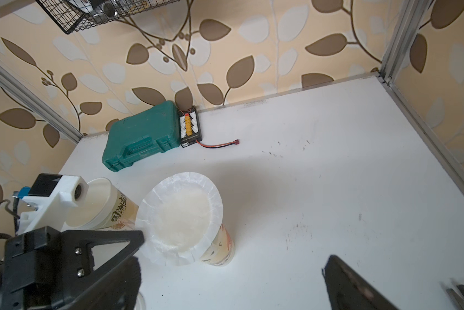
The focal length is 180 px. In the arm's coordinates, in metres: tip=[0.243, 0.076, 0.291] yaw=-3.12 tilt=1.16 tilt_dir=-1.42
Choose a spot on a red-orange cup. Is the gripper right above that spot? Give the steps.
Red-orange cup: pixel (122, 207)
Spot straight below the gripper: (278, 305)
Offset right in the picture ≈ -0.251 m
Offset up in the picture ≈ 0.130 m
Picture right, in the arm's axes = (cos(yaw), sin(yaw)) = (cos(-3.12), sin(-3.12)) = (-1.000, -0.022)
Picture up, in the arm's axes = (-sin(yaw), cos(yaw)) = (0.022, -1.000)
Move = offset right × picture right + offset up × picture up = -0.251 × (-1.000, -0.022) + 0.130 × (0.022, -1.000) = (0.254, -0.124) m
Target = tip + move = (0.243, 0.076) + (0.254, -0.124) = (0.497, -0.048) m
Length of the move = √(0.254² + (-0.124)²) = 0.283 m
Lined up (within 0.02 m)? 0.283 ≥ 0.02, so no
